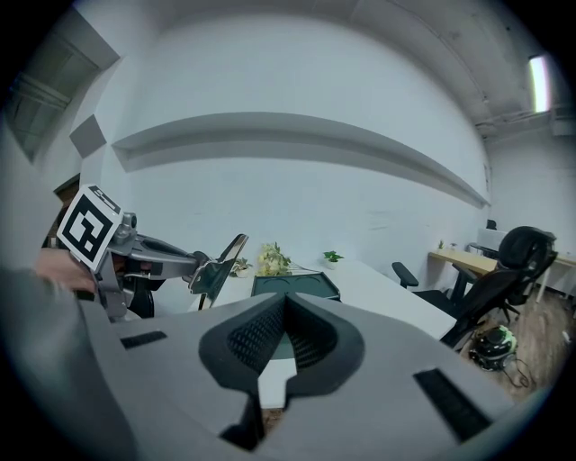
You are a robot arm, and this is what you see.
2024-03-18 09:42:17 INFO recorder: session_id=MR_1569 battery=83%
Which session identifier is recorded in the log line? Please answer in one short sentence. The session identifier is MR_1569.
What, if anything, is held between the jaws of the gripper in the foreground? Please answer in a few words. Nothing
Is the spot at <162, 230> less than 40 cm out from the lens? no
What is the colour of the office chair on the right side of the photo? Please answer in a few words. Black
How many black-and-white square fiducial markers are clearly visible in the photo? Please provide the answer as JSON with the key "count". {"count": 1}
